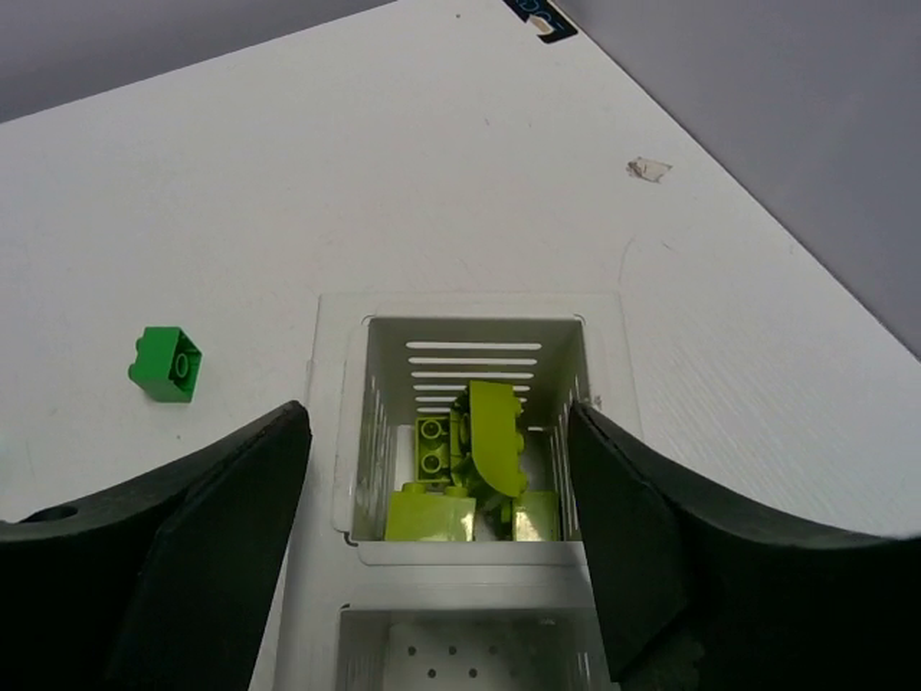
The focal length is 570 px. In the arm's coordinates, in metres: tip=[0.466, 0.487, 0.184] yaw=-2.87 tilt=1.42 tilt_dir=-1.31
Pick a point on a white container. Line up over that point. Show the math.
White container: pixel (347, 432)
Where the gripper would land: (439, 492)
Offset right in the image ≈ -0.028 m
Offset up in the image ≈ 0.006 m
Image right, in the arm's axes = (cos(yaw), sin(yaw)) = (cos(-2.87), sin(-2.87)) = (-0.963, -0.268)
Image up, in the arm's axes = (-sin(yaw), cos(yaw)) = (0.268, -0.963)
Move = offset right · image right + offset up · image up = -0.028 · (-0.963, -0.268) + 0.006 · (0.268, -0.963) = (0.029, 0.002) m
New position = tip + move = (0.466, 0.487) + (0.029, 0.002) = (0.495, 0.489) m
Length of the move = √(0.029² + 0.002²) = 0.029 m
Lined up before the move (within 0.02 m)? 0.029 ≥ 0.02, so no
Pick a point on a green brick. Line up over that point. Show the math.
Green brick: pixel (166, 363)
Where the gripper would land: (439, 492)
Offset right in the image ≈ -0.146 m
Offset up in the image ≈ 0.083 m
Image right, in the arm's axes = (cos(yaw), sin(yaw)) = (cos(-2.87), sin(-2.87)) = (-0.963, -0.268)
Image up, in the arm's axes = (-sin(yaw), cos(yaw)) = (0.268, -0.963)
Move = offset right · image right + offset up · image up = -0.146 · (-0.963, -0.268) + 0.083 · (0.268, -0.963) = (0.163, -0.041) m
New position = tip + move = (0.466, 0.487) + (0.163, -0.041) = (0.629, 0.446) m
Length of the move = √(0.163² + (-0.041)²) = 0.168 m
Lined up before the move (within 0.02 m)? 0.168 ≥ 0.02, so no
